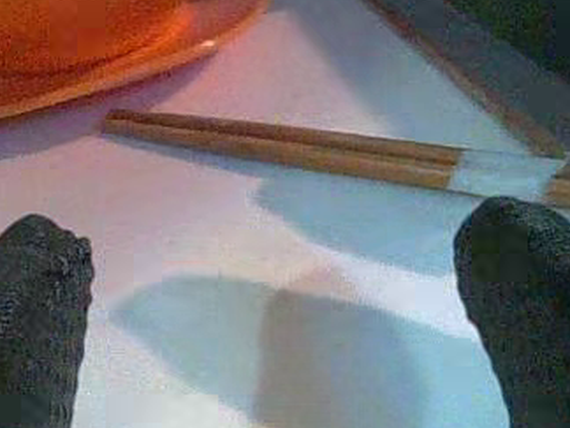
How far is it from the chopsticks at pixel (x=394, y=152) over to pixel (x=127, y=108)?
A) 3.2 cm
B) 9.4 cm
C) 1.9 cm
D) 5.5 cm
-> B
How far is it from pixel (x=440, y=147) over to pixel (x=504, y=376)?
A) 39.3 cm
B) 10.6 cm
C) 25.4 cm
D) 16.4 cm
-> B
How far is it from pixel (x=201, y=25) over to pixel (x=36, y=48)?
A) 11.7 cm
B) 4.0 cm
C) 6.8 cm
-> C
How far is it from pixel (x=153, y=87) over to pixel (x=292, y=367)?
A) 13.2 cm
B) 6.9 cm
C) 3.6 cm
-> A
